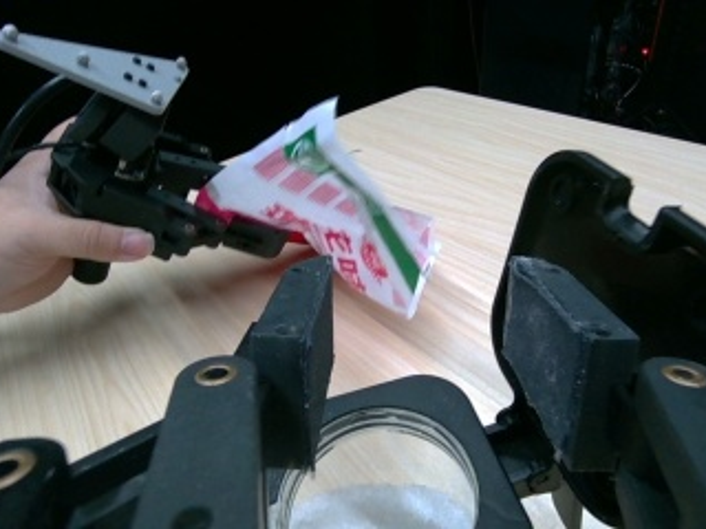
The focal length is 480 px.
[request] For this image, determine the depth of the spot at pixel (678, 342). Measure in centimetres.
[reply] roughly 8.8 centimetres
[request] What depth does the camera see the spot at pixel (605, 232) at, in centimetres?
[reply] roughly 10.3 centimetres
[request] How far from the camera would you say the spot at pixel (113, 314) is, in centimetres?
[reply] roughly 36.1 centimetres
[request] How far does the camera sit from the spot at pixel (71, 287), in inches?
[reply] roughly 15.7 inches
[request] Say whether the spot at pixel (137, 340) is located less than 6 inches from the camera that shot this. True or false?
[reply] false
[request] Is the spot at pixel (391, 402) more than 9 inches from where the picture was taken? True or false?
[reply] false
